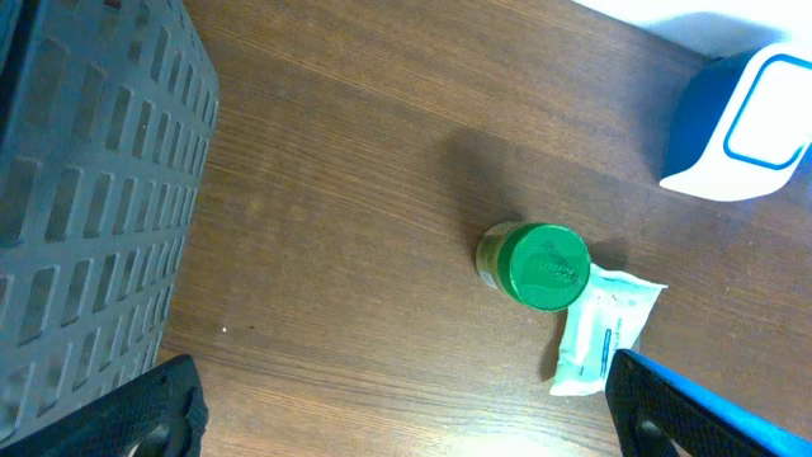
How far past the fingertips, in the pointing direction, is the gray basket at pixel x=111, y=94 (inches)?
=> Around 3.8 inches forward.
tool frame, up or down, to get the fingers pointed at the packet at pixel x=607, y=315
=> Go down.
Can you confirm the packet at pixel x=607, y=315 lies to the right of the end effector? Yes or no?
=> Yes
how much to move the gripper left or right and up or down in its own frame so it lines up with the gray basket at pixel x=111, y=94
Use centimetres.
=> Go 11.7 centimetres left and 4.9 centimetres up.
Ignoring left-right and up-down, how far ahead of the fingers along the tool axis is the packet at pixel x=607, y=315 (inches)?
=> Around 9.4 inches forward.
